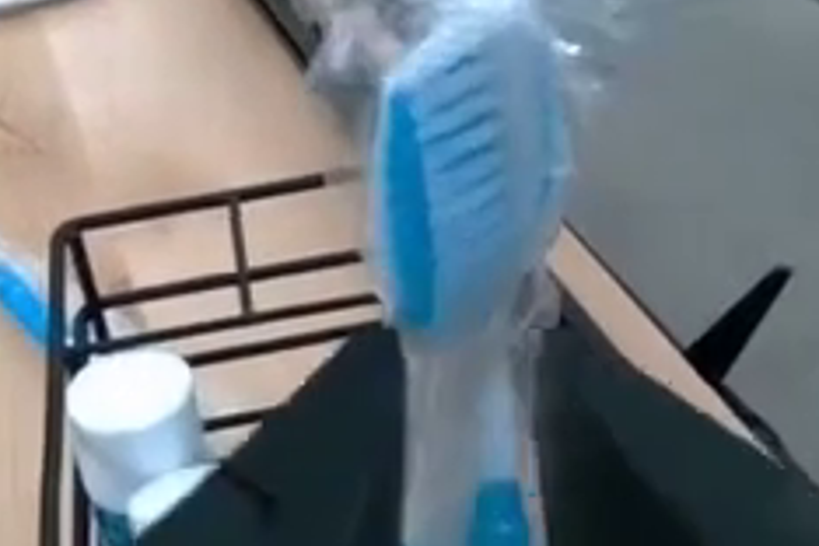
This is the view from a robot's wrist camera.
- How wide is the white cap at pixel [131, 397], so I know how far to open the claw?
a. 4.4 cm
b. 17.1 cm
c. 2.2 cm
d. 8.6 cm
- c
